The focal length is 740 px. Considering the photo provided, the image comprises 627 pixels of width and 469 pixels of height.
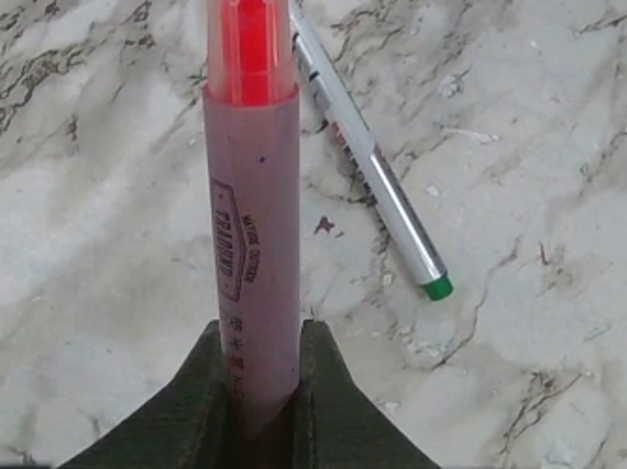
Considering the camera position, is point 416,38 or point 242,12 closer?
point 242,12

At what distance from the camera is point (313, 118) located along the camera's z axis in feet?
0.777

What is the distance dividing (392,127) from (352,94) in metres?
0.017

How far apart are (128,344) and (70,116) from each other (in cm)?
7.3

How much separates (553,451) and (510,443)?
0.017 meters

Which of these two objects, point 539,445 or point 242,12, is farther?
point 539,445

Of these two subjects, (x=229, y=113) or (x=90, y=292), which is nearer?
(x=229, y=113)

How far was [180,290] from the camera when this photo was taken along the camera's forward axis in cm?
23.4

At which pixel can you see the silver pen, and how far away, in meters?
[377, 191], 0.236 meters

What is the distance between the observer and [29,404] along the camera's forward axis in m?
0.229

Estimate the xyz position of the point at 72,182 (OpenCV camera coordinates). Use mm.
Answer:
(-74, -16, 225)

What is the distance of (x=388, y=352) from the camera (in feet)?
0.814

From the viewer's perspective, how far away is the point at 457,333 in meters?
0.252

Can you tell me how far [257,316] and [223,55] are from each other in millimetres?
35

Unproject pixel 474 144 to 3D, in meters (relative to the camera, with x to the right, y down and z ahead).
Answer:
(0.054, -0.030, 0.247)

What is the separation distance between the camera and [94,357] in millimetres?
231

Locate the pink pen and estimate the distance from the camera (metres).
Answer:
(251, 163), 0.084 metres

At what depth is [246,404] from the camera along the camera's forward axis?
10.2cm

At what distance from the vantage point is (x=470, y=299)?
0.252m
